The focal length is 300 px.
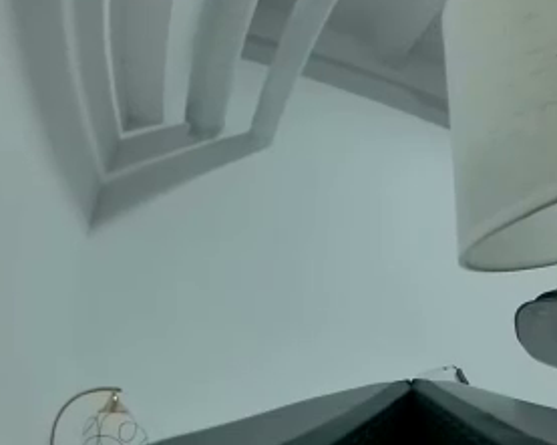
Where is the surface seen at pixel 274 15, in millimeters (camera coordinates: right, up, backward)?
(-131, 1431, -1998)

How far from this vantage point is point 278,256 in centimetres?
104.6

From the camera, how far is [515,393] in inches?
36.62

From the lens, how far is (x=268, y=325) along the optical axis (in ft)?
3.047

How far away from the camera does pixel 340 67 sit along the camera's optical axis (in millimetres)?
1955

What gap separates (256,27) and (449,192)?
160.1cm

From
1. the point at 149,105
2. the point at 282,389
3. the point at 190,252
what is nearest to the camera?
the point at 282,389

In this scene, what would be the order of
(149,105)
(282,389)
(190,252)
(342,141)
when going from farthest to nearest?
(342,141) > (149,105) > (190,252) > (282,389)

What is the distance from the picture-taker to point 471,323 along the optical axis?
107.2 centimetres

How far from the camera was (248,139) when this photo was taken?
1253 millimetres

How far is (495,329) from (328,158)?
3.620 feet

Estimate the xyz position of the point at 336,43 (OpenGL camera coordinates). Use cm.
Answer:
(33.8, 132.6, -207.7)

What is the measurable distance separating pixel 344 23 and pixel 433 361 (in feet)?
7.770

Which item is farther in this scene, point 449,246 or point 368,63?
point 368,63

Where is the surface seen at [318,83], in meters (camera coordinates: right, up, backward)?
(0.174, 0.737, -1.566)

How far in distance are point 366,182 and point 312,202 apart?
301 mm

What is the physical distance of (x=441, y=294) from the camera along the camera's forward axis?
1111 millimetres

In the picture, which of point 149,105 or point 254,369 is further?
point 149,105

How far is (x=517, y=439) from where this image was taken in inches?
1.85

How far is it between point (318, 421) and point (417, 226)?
4.359 feet

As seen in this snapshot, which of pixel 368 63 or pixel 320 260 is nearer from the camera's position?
pixel 320 260

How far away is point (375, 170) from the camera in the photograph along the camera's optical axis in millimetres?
1363

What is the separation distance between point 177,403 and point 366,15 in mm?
2513
